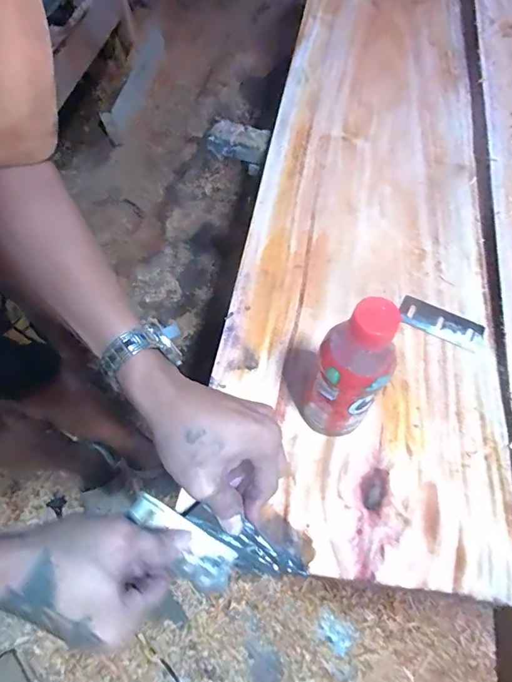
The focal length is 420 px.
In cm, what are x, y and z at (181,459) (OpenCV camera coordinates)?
(-5.4, 8.5, 30.3)

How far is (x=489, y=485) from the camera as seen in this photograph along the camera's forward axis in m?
0.382

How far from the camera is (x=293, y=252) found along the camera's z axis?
1.670 ft

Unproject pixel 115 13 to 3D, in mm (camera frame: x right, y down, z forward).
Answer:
(-681, -1587, 2042)

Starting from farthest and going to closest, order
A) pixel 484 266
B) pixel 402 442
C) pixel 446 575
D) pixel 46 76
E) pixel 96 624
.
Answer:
pixel 484 266 → pixel 402 442 → pixel 446 575 → pixel 46 76 → pixel 96 624

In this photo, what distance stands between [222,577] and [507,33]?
4.342 ft

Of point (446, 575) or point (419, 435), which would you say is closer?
point (446, 575)

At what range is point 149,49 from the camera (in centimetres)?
209.0

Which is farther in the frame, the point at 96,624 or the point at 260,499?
the point at 260,499

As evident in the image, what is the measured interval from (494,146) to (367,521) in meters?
0.565

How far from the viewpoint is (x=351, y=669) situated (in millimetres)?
960

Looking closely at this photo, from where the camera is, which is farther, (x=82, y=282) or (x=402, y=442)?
(x=402, y=442)

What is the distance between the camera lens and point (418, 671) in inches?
37.23

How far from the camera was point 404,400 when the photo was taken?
1.373ft

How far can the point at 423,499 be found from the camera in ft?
1.224

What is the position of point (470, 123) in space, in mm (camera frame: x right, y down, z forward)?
(323, -328, 635)

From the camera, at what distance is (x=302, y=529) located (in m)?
0.361

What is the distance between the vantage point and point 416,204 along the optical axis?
1.802ft

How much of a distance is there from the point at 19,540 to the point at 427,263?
483 millimetres

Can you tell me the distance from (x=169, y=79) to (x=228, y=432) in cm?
223.7

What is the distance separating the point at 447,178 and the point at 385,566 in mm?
493

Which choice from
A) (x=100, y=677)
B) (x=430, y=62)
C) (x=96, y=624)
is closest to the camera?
(x=96, y=624)

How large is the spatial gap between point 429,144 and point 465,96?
0.459ft
